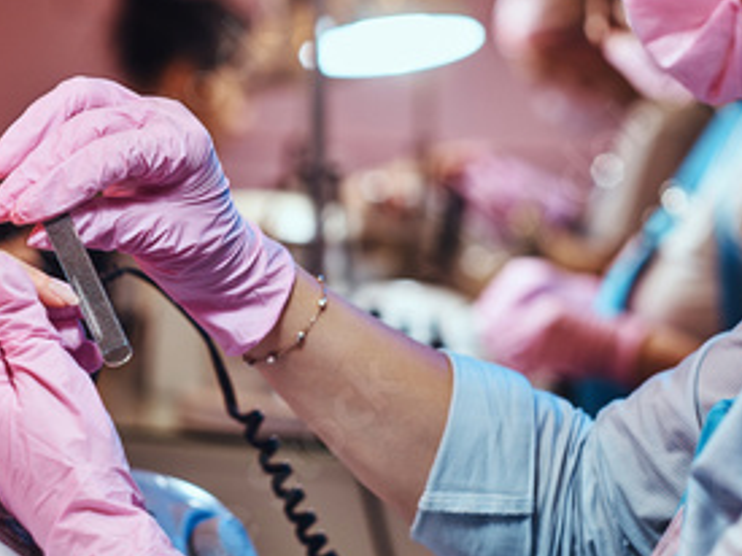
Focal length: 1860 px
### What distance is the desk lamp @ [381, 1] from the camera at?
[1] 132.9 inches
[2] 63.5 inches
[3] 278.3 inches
2

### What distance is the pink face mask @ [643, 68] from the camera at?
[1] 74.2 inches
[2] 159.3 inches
1

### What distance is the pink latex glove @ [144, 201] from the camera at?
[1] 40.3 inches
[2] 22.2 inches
1

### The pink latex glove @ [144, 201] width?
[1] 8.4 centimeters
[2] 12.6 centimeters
1

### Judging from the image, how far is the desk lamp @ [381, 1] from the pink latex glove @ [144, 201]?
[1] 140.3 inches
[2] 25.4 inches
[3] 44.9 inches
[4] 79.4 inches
2

